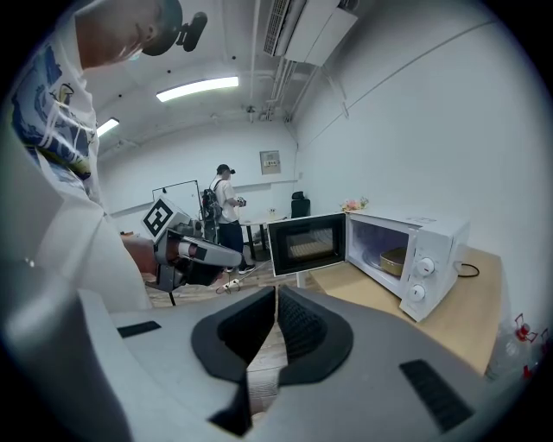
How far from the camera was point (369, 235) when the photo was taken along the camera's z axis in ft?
1.888

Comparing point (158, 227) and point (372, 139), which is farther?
point (372, 139)

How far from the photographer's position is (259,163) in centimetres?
279.2

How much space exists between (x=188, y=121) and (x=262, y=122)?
167.7cm

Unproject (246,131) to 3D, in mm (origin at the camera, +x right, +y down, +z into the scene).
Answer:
(-692, -2050, 2612)

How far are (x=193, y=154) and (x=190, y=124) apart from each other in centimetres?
73.9

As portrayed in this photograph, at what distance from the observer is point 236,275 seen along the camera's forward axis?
180.7 centimetres

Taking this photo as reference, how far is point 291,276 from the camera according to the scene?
5.485 ft

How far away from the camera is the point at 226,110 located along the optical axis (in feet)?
6.985

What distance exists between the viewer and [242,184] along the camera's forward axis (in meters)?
2.790

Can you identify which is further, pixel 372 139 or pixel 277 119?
pixel 277 119

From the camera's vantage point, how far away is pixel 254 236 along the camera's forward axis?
2759 millimetres

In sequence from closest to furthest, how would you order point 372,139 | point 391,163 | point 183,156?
point 391,163 < point 372,139 < point 183,156

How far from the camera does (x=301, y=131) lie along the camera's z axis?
2447 mm

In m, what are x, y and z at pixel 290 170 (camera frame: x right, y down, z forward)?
(0.328, -1.193, 2.955)

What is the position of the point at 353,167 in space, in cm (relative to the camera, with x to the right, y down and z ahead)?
(92.7, -65.0, 137.4)

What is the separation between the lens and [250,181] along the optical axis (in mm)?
2816

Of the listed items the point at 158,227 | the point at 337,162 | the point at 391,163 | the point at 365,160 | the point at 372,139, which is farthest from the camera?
the point at 337,162

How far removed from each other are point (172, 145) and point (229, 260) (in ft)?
12.070

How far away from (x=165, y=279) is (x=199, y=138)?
3401mm

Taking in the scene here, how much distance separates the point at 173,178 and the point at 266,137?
2.349 metres

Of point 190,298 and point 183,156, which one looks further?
point 183,156

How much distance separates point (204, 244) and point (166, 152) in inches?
144.55
